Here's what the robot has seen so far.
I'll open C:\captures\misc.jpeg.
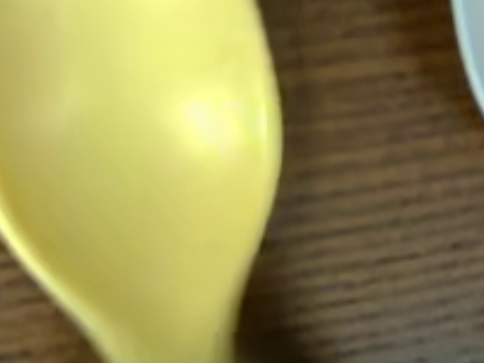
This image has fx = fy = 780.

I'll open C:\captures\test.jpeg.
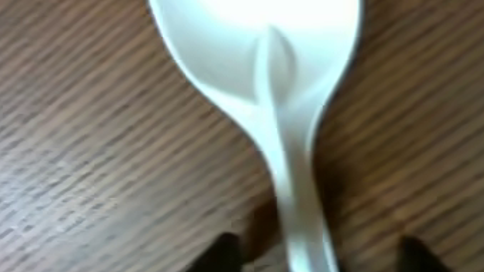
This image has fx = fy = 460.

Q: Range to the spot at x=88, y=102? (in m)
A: 0.105 m
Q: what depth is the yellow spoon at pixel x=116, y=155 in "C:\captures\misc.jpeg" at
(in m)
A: 0.084 m
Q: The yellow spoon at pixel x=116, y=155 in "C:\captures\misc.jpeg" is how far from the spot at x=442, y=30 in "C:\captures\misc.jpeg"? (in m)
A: 0.042 m
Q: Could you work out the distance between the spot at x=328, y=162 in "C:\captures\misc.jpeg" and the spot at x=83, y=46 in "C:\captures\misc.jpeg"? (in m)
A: 0.033 m
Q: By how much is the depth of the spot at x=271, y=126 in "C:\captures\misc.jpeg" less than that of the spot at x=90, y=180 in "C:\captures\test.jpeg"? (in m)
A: 0.024 m
